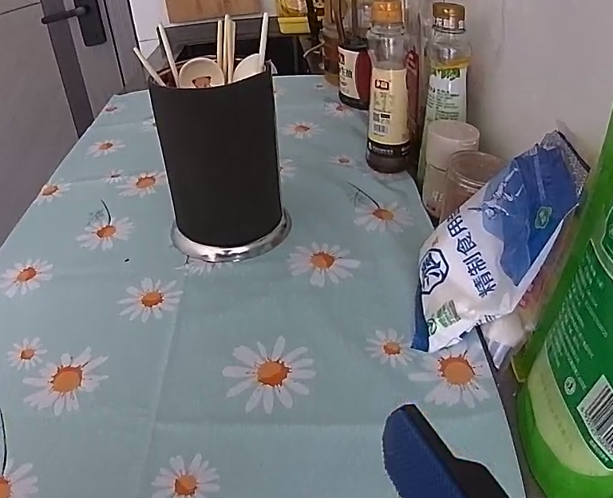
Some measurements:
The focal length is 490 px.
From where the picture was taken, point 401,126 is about 21.6 in away.
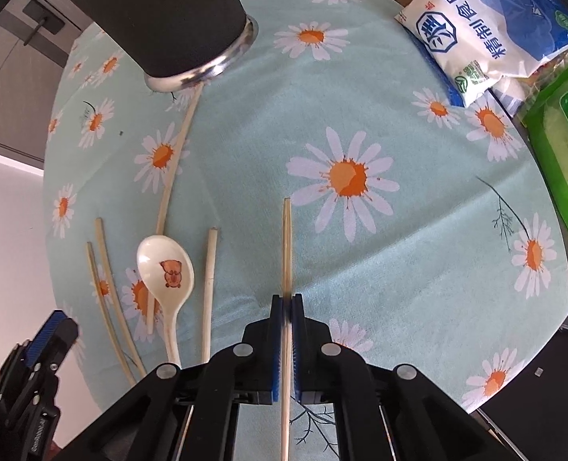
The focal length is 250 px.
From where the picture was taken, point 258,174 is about 5.8 in away.
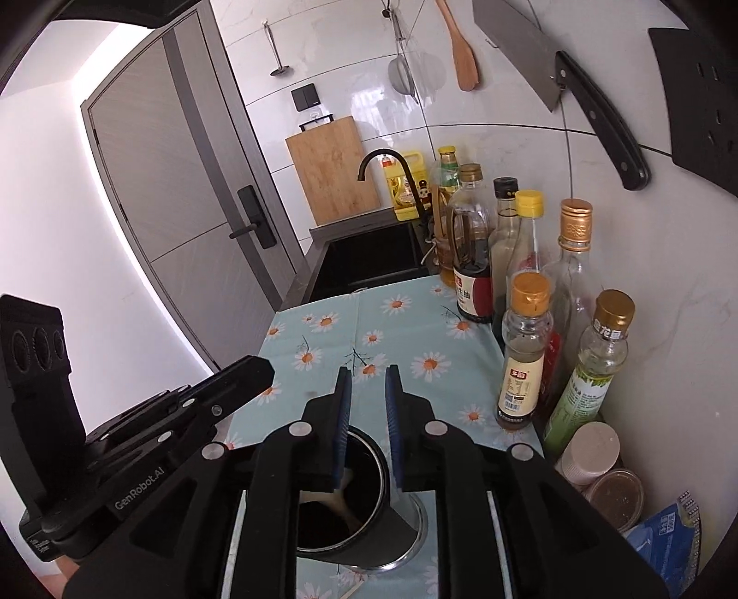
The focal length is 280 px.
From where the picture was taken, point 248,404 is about 18.3 in away.
